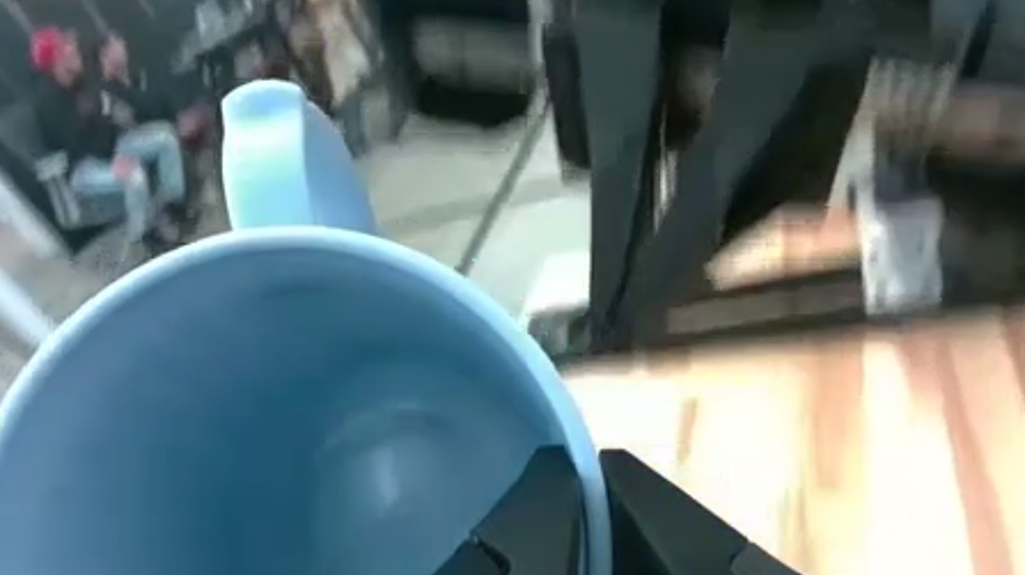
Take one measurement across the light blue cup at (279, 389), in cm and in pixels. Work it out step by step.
Physical size: about 7.3 cm
Opposite edges: (18, 380), (572, 401)
Apparent size = sqrt((572 - 18)^2 + (401 - 380)^2) = 554 px
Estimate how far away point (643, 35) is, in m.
0.170
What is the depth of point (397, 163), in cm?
458.1
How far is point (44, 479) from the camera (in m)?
0.104
